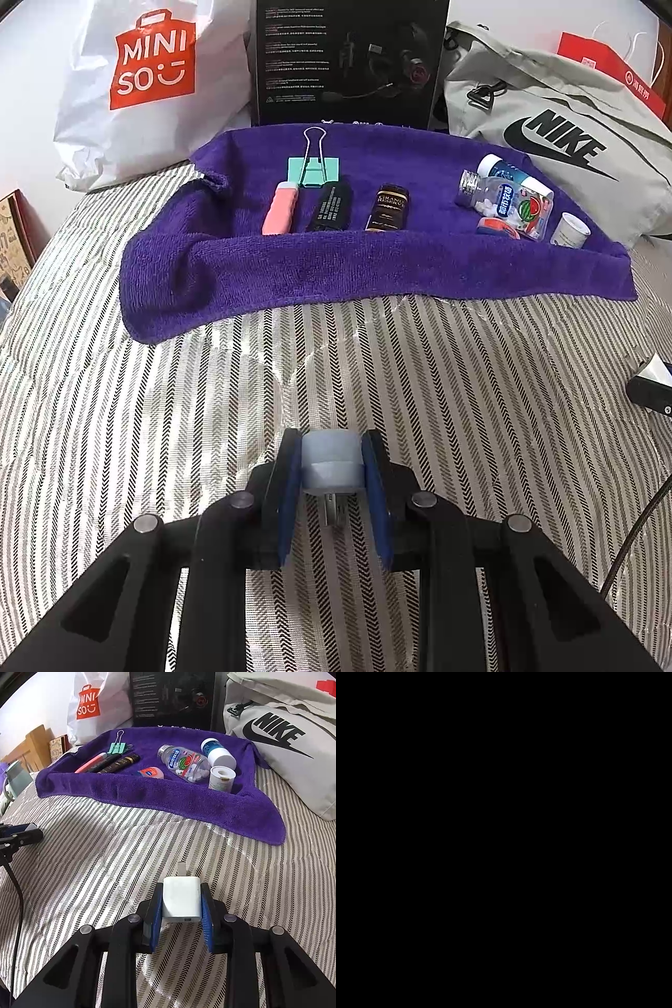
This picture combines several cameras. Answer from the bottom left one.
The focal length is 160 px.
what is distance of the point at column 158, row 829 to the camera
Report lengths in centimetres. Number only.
16.2

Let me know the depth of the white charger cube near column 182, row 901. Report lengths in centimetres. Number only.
9.7

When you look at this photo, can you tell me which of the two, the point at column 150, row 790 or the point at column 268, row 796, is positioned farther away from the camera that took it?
point at column 268, row 796

